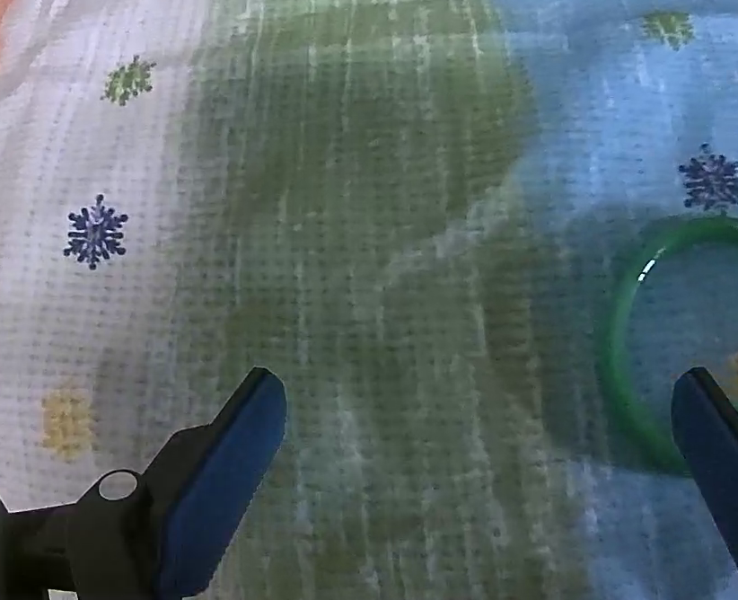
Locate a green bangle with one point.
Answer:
(724, 340)

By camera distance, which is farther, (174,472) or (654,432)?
(654,432)

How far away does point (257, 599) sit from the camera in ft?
0.392

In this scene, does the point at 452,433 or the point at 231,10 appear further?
the point at 231,10

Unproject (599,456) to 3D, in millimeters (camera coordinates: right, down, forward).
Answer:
(55, 40, 124)

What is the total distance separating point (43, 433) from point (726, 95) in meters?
0.235

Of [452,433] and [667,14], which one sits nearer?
[452,433]

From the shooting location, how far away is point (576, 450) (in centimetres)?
12.5

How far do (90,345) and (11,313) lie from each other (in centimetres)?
3.6

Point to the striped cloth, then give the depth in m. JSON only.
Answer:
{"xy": [379, 89], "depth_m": 0.159}

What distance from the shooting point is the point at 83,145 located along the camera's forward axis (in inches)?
6.54

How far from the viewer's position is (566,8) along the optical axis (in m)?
0.159

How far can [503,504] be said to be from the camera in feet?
0.403

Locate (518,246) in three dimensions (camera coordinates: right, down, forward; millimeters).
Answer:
(39, -14, 141)

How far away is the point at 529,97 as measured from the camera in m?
0.152

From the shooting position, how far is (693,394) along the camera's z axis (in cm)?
9.4

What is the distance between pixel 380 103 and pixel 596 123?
0.215 feet

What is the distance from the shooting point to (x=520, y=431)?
0.128 meters

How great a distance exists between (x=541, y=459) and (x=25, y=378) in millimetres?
147
